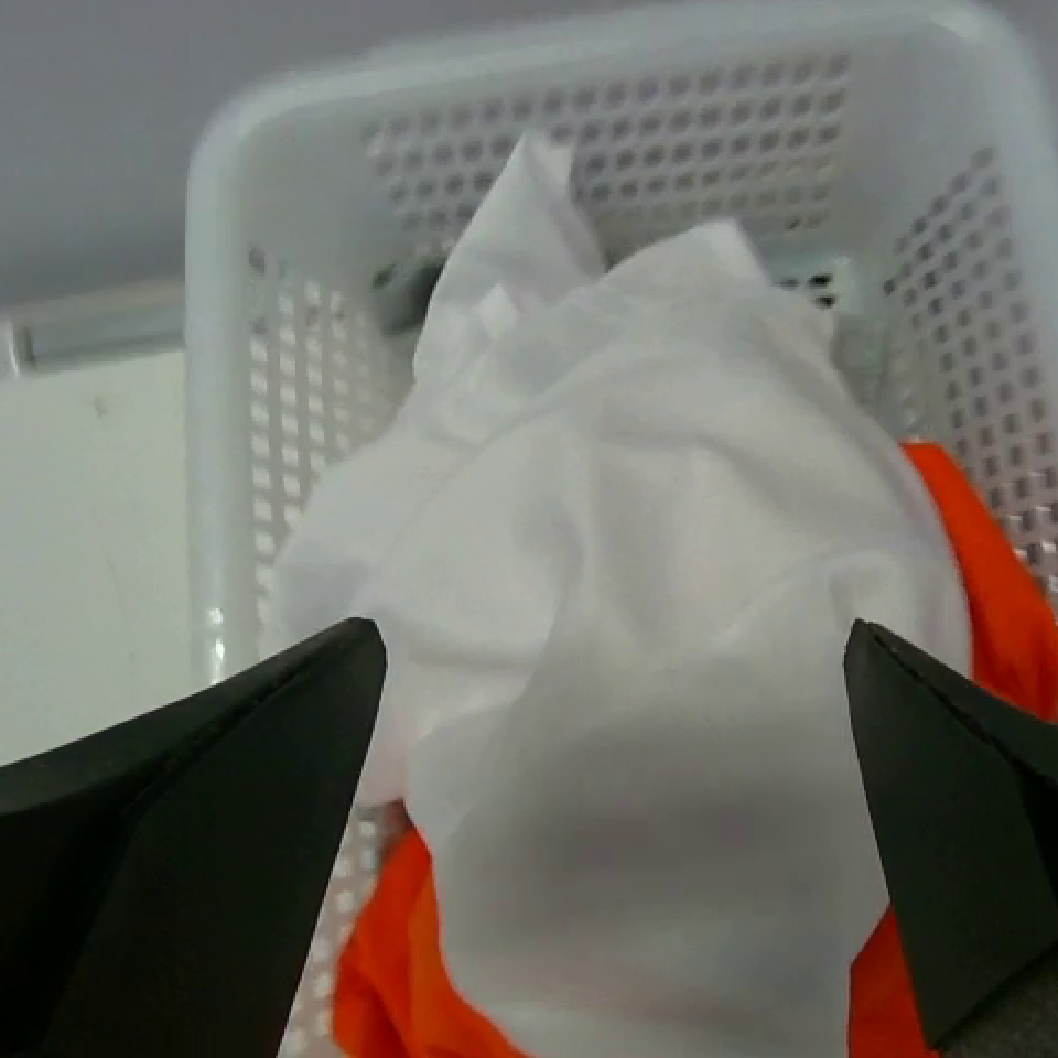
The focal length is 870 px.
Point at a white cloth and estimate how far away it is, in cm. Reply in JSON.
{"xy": [627, 519], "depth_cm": 23.4}
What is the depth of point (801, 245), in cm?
34.4
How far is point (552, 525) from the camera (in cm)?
23.7
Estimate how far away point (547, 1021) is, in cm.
19.9
